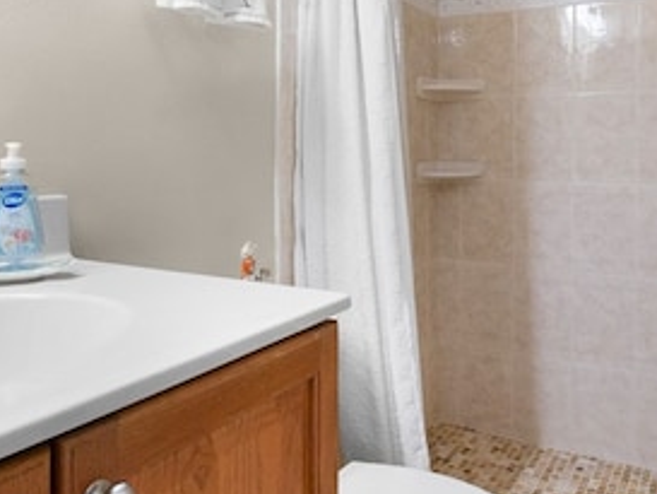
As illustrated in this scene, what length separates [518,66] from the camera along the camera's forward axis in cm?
208

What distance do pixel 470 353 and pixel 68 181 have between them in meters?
1.57

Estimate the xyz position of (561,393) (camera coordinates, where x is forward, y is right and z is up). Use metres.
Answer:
(2.13, 0.76, -0.46)

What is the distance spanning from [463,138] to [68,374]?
1.85 m

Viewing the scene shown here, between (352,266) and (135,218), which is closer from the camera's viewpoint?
(135,218)

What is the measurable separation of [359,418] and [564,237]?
3.25 ft

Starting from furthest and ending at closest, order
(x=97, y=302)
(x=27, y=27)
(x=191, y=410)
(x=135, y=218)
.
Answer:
(x=135, y=218)
(x=27, y=27)
(x=97, y=302)
(x=191, y=410)

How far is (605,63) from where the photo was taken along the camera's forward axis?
1.94 m

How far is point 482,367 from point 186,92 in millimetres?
1458

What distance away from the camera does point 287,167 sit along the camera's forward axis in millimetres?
1524

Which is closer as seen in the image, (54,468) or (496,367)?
(54,468)

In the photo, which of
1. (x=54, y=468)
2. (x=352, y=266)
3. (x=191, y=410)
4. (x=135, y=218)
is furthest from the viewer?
(x=352, y=266)

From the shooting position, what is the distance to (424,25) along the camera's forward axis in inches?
83.3

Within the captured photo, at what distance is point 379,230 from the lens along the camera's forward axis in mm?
1437

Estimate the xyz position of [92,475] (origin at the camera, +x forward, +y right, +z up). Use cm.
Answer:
(51, -17, -16)

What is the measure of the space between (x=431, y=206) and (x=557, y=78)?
59 cm

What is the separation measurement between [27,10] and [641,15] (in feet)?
5.49

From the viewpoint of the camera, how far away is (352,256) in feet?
4.82

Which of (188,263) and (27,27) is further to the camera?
(188,263)

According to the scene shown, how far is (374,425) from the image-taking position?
1.47 metres

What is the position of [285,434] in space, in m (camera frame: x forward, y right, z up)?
(0.70, -0.04, -0.19)

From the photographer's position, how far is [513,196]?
7.01ft

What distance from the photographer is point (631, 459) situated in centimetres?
204
